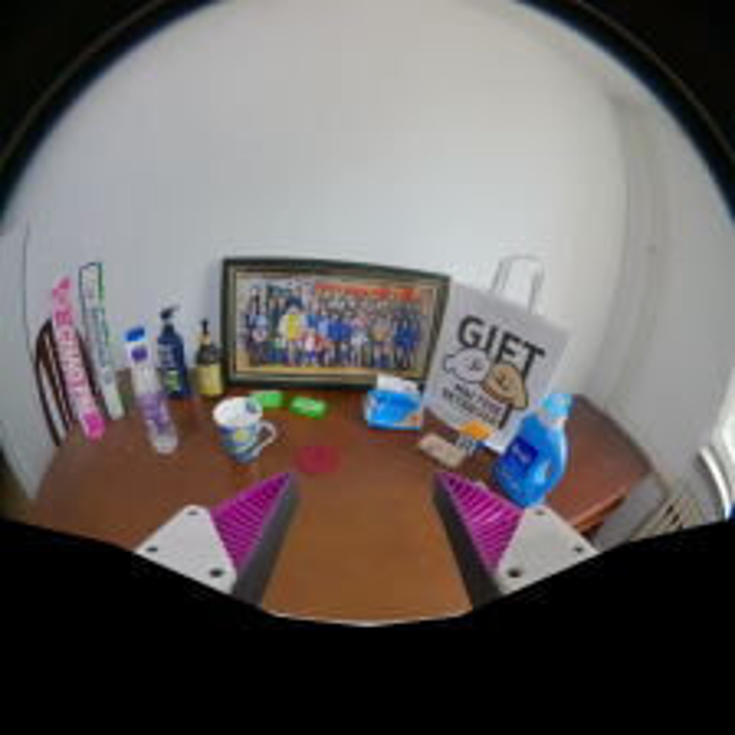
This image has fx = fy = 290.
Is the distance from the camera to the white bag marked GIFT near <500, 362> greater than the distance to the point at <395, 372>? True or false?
false

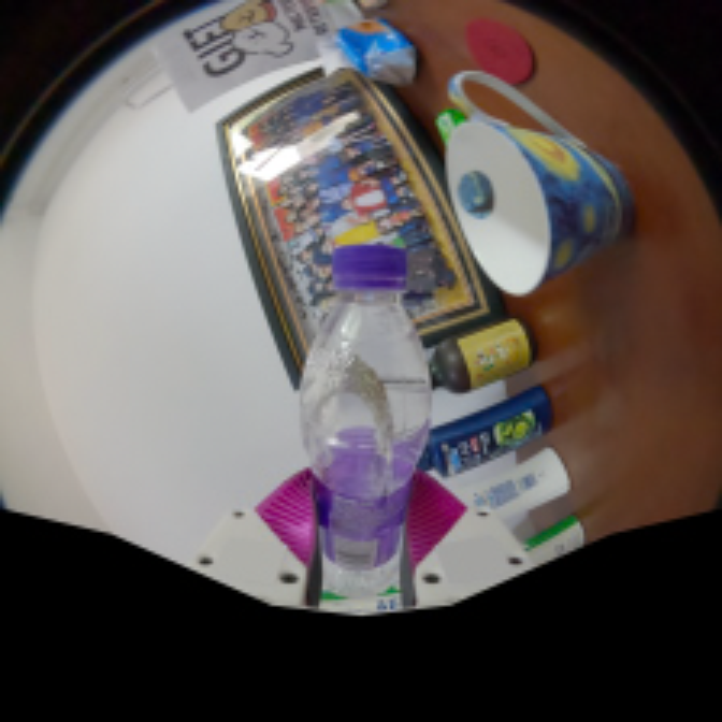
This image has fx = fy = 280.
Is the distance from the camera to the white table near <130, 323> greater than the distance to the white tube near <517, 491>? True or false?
true

